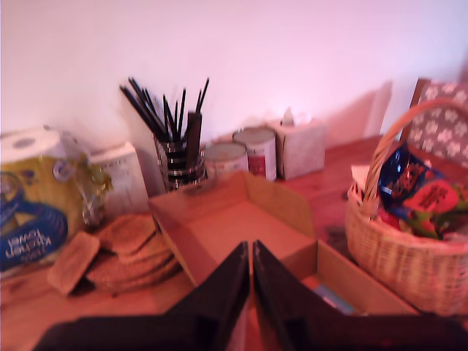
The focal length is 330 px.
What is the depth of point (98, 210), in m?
0.592
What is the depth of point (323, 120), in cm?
88.4
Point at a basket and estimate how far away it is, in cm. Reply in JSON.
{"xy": [425, 270], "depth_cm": 39.5}
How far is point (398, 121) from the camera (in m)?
0.408
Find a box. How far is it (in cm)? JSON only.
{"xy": [301, 142], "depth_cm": 76.1}
